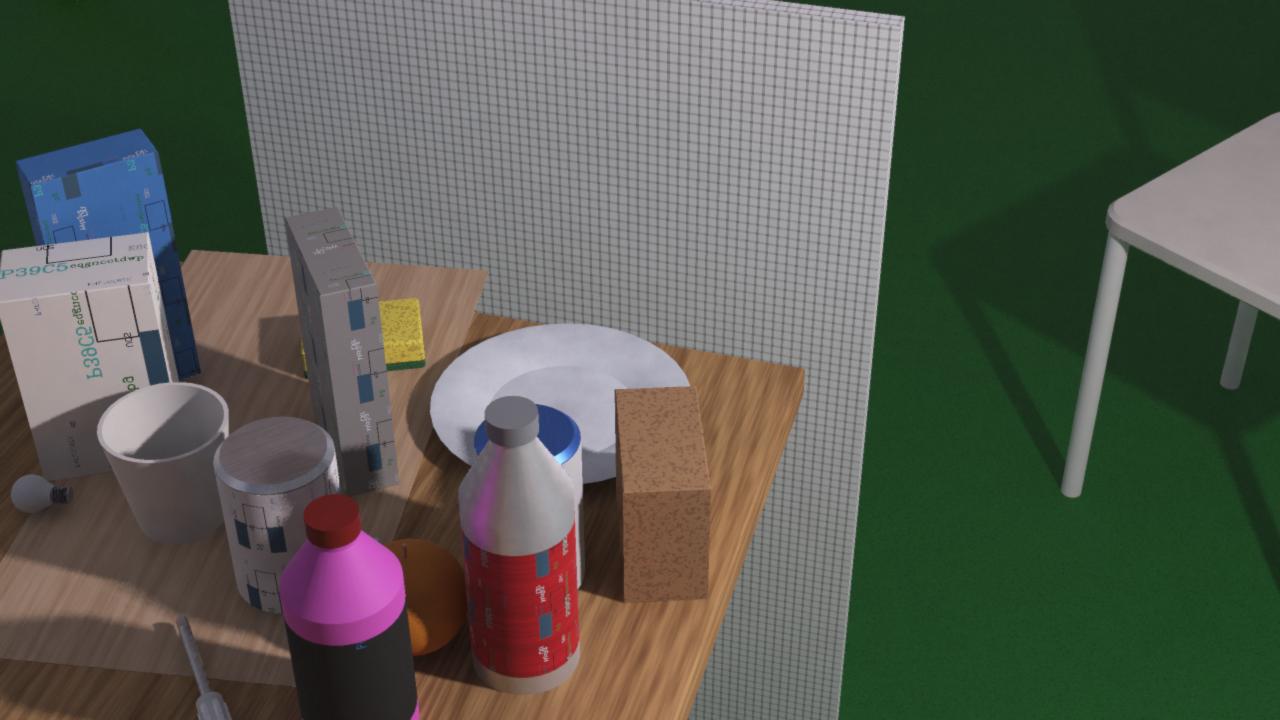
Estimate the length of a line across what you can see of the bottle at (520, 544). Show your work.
Physical size: about 6.5 cm
Edges: (463, 547), (575, 542)
Size in the image = sqrt((575 - 463)^2 + (547 - 542)^2) = 112 px
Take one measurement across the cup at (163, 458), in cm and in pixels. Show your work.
Physical size: about 10.7 cm
Edges: (163, 383), (163, 542)
Size in the image = 542 - 383 = 159 px
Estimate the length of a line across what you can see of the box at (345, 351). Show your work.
Physical size: about 19.8 cm
Edges: (324, 209), (366, 492)
Size in the image = sqrt((366 - 324)^2 + (492 - 209)^2) = 286 px
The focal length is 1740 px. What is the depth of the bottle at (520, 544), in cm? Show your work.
Depth = focal length * physical size / size in the image = 1740 * 6.5 / 112 = 101.0 cm
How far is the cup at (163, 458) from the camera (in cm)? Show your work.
Depth = focal length * physical size / size in the image = 1740 * 10.7 / 159 = 117.1 cm
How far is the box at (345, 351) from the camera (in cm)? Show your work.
Depth = focal length * physical size / size in the image = 1740 * 19.8 / 286 = 120.5 cm
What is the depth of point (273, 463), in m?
1.065
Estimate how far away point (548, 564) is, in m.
1.003
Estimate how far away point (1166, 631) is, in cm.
222.9
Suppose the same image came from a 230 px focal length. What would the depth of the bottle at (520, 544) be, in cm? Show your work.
Depth = focal length * physical size / size in the image = 230 * 6.5 / 112 = 13.3 cm
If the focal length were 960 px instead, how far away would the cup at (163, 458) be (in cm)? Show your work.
Depth = focal length * physical size / size in the image = 960 * 10.7 / 159 = 64.6 cm
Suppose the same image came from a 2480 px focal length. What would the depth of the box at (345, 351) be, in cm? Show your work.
Depth = focal length * physical size / size in the image = 2480 * 19.8 / 286 = 171.7 cm
